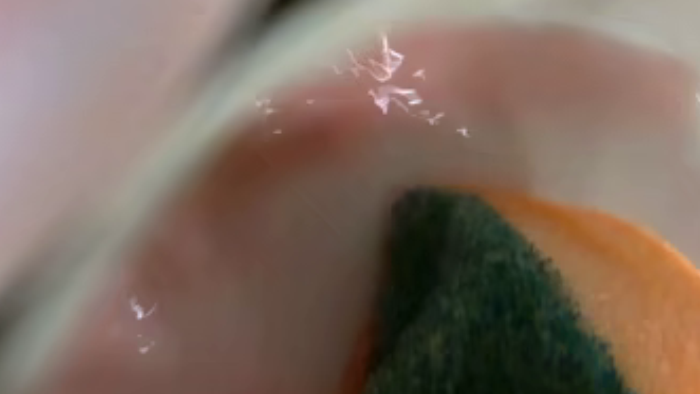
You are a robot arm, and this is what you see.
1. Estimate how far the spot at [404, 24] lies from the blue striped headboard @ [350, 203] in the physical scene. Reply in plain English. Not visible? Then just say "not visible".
not visible
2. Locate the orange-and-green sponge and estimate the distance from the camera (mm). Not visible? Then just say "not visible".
[582, 388], 97 millimetres
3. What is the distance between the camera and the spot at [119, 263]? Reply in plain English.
Depth: 88 millimetres.
